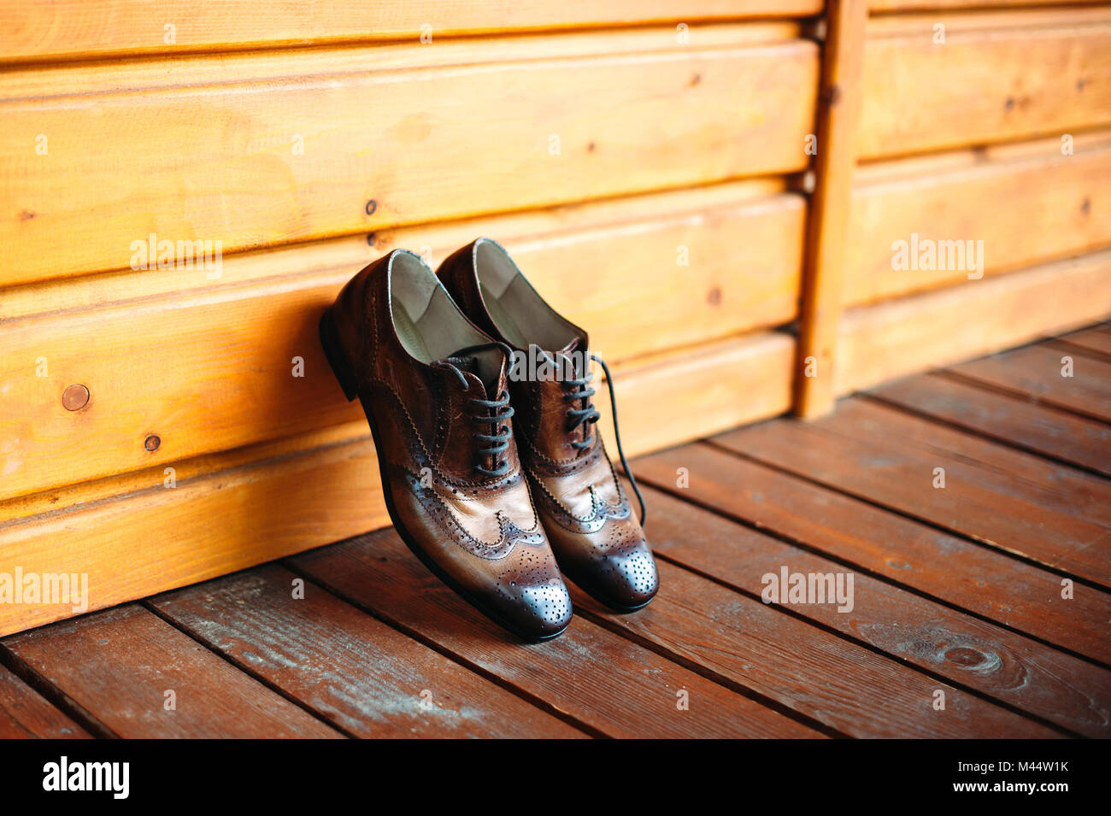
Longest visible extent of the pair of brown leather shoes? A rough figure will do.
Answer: 1 ft.
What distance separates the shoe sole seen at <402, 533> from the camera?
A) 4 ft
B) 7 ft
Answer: A
